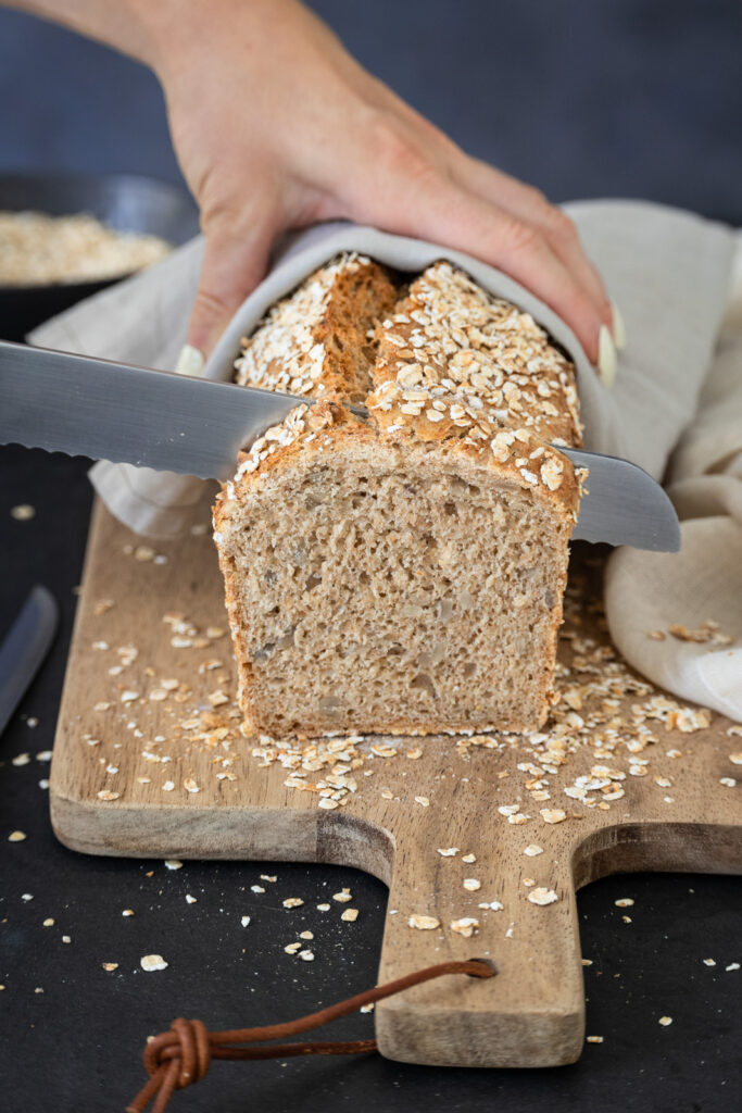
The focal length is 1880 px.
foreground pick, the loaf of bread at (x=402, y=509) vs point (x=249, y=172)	The loaf of bread at (x=402, y=509)
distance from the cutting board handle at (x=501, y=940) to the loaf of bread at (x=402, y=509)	13 cm
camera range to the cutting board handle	52 cm
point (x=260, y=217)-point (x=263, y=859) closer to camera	Point (x=263, y=859)
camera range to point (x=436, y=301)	62 cm
